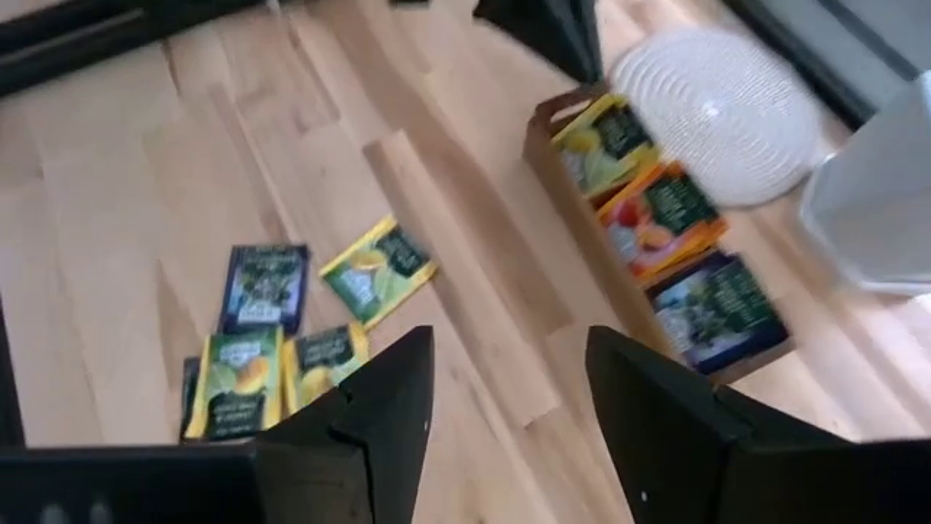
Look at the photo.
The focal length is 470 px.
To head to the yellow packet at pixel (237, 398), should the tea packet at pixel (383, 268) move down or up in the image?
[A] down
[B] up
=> [A]
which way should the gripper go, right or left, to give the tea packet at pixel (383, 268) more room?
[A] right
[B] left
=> [A]
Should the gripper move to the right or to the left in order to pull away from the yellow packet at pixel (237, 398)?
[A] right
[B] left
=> [A]
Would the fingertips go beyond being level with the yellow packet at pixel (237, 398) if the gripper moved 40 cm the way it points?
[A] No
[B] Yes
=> [B]
